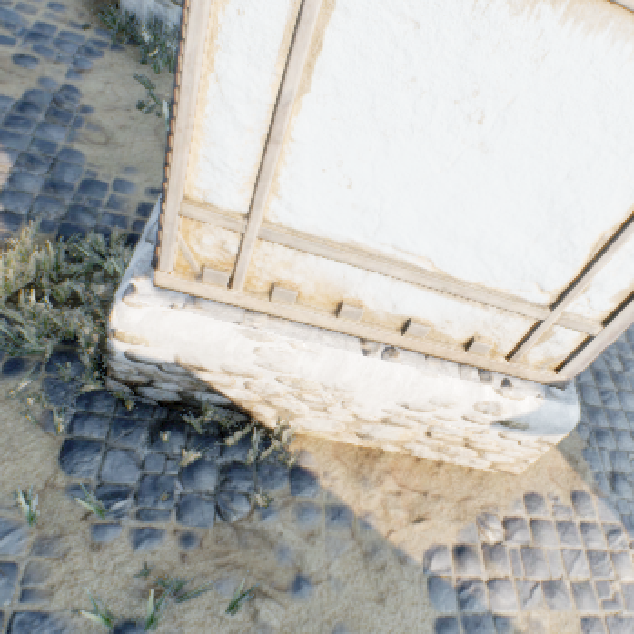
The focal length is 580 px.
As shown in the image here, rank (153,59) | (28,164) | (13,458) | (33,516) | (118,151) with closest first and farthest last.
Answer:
1. (33,516)
2. (13,458)
3. (28,164)
4. (118,151)
5. (153,59)

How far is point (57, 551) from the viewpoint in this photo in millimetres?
3664

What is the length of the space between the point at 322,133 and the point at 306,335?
1.41 metres

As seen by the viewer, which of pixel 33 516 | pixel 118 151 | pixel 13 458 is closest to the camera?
pixel 33 516

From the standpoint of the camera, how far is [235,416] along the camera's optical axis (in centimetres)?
444

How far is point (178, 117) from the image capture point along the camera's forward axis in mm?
2915

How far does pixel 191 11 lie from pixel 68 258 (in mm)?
2997

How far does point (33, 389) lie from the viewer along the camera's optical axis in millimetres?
4268

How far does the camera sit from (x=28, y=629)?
11.1ft

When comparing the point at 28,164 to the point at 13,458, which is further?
the point at 28,164

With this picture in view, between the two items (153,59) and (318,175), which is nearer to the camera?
(318,175)

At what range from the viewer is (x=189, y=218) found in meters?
3.39

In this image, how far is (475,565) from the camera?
421 cm

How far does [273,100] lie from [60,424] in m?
2.51

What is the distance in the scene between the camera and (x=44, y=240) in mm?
5097

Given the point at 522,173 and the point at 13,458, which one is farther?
the point at 13,458

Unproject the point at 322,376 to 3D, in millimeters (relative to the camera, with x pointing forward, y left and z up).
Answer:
(3970, -63, -409)

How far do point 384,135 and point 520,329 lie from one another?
5.67 ft

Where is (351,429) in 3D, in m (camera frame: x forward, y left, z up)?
(4.45, -0.29, -0.87)

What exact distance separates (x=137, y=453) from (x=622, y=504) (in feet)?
13.5

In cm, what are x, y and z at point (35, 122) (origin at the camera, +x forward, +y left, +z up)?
(595, 256, 181)

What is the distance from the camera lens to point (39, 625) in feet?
11.2

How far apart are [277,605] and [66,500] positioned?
4.80 ft
